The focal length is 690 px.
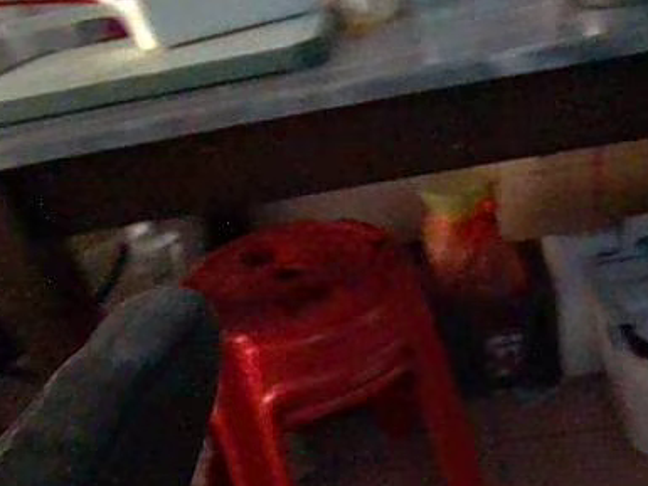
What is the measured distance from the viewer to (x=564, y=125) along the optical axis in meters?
0.549

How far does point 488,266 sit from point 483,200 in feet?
0.374

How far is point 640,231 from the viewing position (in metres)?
1.029

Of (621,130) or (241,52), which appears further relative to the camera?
(241,52)

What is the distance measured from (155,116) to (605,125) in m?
0.366

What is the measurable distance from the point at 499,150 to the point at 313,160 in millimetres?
156

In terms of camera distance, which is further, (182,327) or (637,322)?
(637,322)

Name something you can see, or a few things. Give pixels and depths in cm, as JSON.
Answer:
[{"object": "red plastic stool", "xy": [334, 374], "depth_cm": 74.7}]

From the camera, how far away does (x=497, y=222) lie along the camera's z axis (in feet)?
3.773

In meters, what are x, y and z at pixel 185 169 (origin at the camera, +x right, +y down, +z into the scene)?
(-0.117, -0.062, 0.598)

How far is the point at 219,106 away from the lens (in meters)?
0.552

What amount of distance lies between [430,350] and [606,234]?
1.425 feet

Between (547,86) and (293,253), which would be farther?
(293,253)

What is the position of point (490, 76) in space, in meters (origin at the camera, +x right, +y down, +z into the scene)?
(0.126, -0.126, 0.511)

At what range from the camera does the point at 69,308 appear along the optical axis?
28.19 inches

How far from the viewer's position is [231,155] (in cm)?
58.5

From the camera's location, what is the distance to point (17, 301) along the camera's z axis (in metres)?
0.703

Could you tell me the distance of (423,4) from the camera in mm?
797
